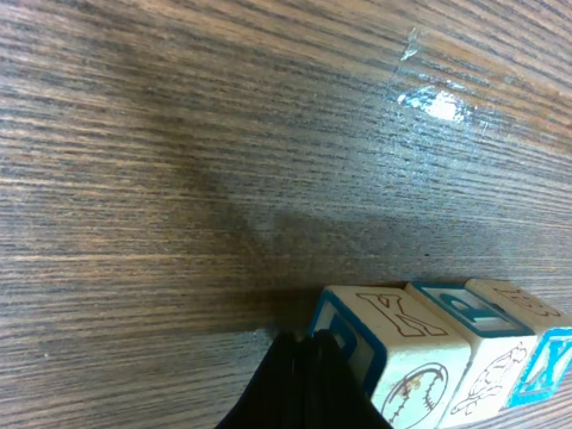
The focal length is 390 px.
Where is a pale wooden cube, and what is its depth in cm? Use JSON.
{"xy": [405, 350], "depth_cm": 9.0}
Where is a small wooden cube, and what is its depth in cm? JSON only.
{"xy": [561, 333], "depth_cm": 12.2}
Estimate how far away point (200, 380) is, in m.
0.10
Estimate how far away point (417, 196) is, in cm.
11.2
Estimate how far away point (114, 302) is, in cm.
8.3
